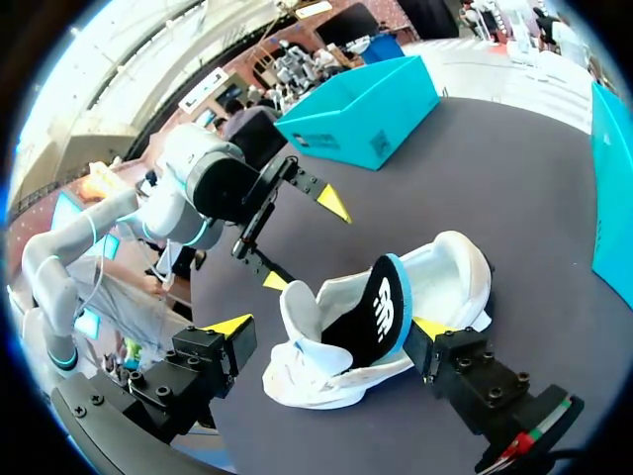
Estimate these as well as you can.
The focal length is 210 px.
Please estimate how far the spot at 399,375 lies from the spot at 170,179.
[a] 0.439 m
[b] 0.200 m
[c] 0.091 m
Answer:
a
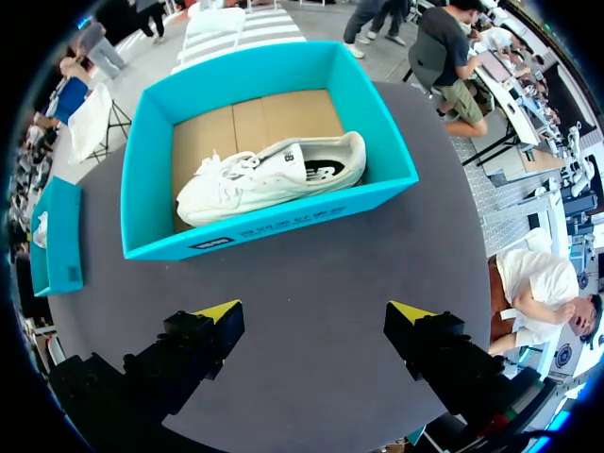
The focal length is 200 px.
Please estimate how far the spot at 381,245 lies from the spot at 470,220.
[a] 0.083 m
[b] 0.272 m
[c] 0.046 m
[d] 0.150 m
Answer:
b
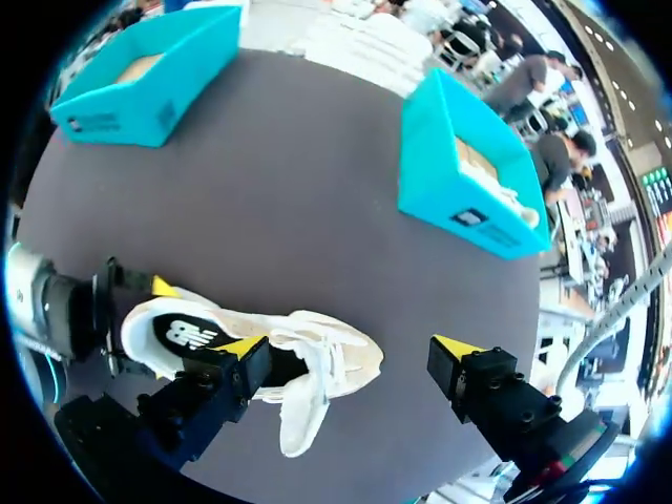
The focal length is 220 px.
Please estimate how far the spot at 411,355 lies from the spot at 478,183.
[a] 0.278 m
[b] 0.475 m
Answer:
a
